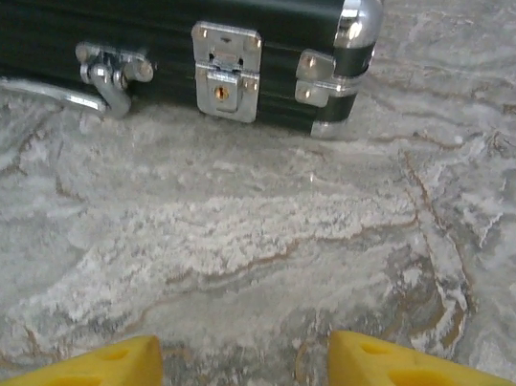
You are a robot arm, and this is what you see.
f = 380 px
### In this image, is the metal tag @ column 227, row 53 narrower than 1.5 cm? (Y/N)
N

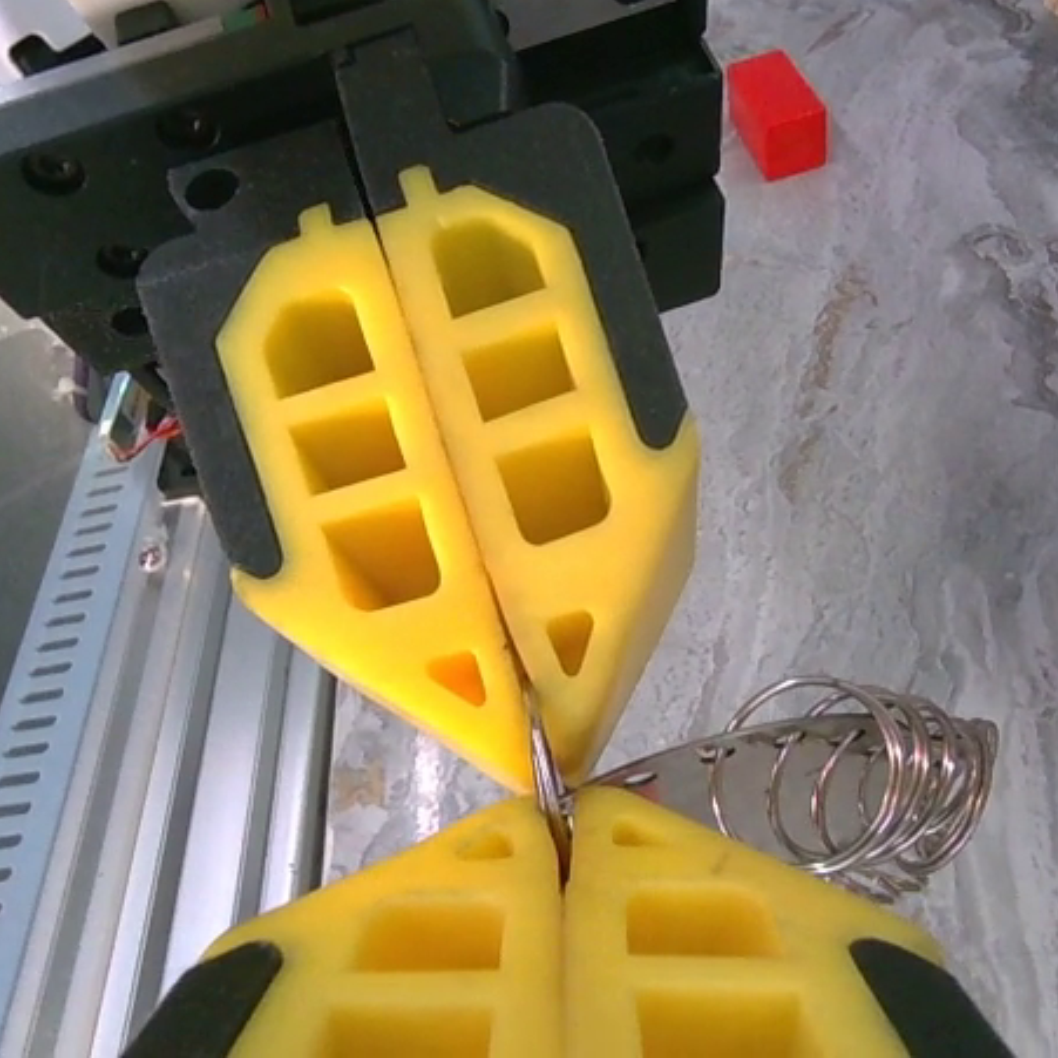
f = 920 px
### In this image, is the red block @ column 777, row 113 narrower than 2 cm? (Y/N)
N

